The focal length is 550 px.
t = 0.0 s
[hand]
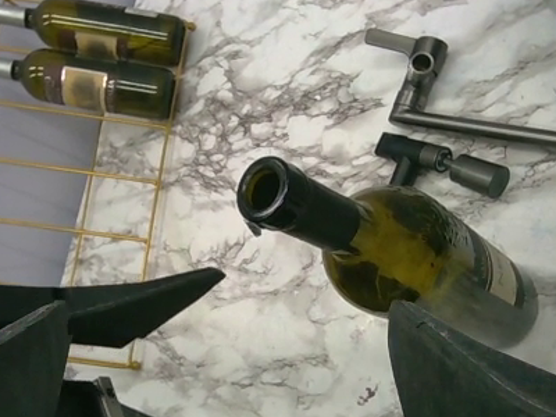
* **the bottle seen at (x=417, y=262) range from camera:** 27.8cm
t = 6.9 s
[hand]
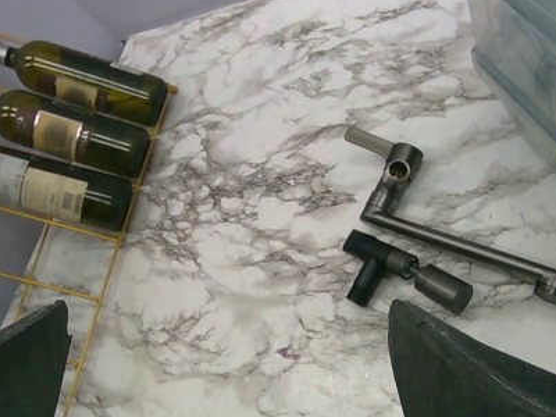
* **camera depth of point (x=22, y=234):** 88.0cm
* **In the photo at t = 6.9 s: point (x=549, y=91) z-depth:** 35.3cm
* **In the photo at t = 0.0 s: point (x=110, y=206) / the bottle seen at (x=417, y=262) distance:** 65.4cm
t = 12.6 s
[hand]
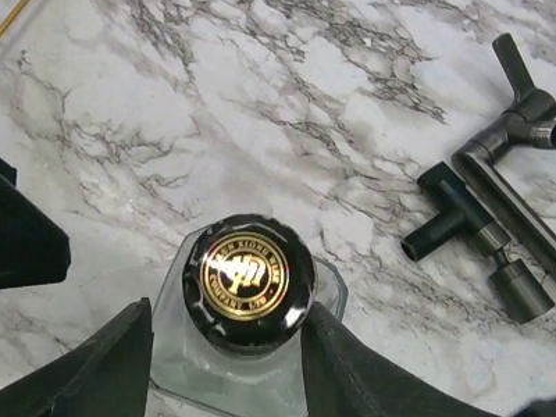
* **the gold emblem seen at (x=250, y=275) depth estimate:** 11.0cm
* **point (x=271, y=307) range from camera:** 10.8cm
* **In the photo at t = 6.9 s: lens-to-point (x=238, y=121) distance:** 72.9cm
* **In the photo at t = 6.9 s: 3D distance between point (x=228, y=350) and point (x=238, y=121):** 31.0cm
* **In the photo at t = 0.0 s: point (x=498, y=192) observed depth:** 45.9cm
